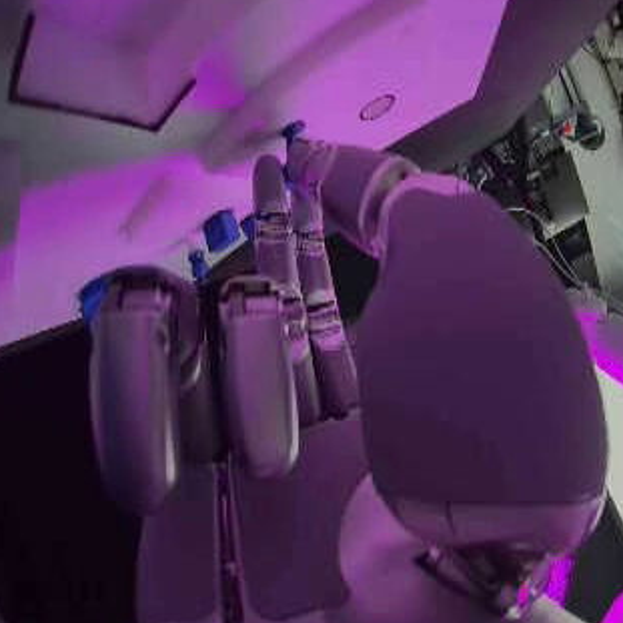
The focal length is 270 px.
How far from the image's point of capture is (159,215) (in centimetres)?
14.3

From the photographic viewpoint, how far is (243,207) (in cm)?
18.7

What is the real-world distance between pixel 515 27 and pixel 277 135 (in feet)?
0.503

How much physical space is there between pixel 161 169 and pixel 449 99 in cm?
20.1

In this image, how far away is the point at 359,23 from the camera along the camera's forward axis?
7.1 cm

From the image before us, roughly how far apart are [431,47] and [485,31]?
0.039 metres

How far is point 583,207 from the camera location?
2.767 feet

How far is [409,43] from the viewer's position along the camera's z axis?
0.291 feet

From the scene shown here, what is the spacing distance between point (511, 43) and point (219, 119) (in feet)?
0.607

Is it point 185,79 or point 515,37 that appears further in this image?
point 515,37

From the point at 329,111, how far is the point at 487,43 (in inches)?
4.16

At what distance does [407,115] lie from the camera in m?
0.162

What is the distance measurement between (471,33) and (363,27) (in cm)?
7.4

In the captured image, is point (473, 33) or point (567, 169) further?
point (567, 169)

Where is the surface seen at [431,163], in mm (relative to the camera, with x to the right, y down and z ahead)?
(188, -188, 371)

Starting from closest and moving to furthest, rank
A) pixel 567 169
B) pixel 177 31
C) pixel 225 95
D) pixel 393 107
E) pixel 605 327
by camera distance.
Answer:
pixel 177 31
pixel 225 95
pixel 393 107
pixel 605 327
pixel 567 169

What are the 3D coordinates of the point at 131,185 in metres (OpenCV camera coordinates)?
(-0.083, -0.041, 0.104)

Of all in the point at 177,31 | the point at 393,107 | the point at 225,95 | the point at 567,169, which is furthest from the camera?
the point at 567,169

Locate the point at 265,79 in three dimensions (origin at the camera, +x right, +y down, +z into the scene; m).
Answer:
(-0.020, -0.066, 0.083)

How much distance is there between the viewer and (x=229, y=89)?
81 millimetres

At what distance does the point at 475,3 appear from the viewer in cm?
7.0

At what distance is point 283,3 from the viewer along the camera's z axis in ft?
0.181

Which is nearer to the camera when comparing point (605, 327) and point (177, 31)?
point (177, 31)
